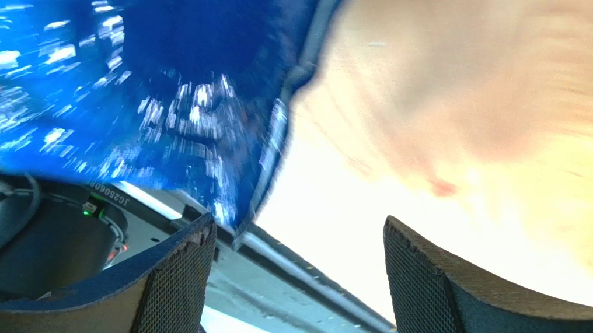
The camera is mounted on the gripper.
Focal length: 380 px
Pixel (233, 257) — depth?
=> ~290 millimeters.
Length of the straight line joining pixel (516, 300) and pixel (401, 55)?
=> ~90 millimeters.
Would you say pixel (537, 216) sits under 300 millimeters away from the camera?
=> Yes.
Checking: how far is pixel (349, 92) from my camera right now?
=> ~149 millimeters.
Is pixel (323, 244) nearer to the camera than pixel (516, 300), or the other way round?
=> Pixel (516, 300).
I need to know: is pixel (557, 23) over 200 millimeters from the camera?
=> No.
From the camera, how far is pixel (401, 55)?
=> ~133 millimeters.
